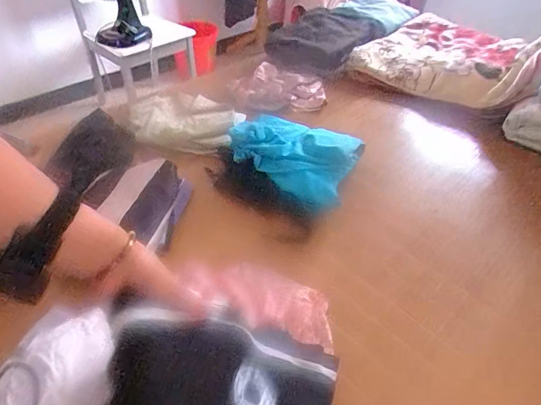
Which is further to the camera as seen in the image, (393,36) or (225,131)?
(393,36)

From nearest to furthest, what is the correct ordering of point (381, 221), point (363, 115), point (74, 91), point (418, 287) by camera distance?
point (418, 287) < point (381, 221) < point (363, 115) < point (74, 91)

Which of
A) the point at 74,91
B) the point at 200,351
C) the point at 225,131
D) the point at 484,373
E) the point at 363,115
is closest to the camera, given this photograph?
the point at 200,351

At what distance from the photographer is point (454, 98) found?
3.720ft

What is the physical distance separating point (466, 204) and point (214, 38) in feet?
5.81

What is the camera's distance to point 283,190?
0.82m

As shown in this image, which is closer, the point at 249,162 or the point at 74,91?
the point at 249,162

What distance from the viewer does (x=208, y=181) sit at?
0.91m

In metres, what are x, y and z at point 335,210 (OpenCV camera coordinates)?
(0.129, 0.016, 0.779)

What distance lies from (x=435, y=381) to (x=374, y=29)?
1274mm

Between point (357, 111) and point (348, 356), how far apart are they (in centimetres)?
73.8

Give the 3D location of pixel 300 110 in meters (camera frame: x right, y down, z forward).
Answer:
(0.090, -0.273, 1.158)

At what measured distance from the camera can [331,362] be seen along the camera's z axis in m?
0.51

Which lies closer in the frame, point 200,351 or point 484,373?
point 200,351

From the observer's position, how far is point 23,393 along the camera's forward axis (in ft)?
1.39

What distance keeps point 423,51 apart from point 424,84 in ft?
0.61

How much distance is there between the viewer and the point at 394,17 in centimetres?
142.0

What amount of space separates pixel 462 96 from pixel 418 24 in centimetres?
48.5

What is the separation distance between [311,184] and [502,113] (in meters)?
0.63

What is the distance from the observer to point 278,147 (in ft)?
2.76

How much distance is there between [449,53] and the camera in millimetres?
1258

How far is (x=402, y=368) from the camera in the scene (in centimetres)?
58.8

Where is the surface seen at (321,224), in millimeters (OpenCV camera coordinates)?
(100, 44, 767)
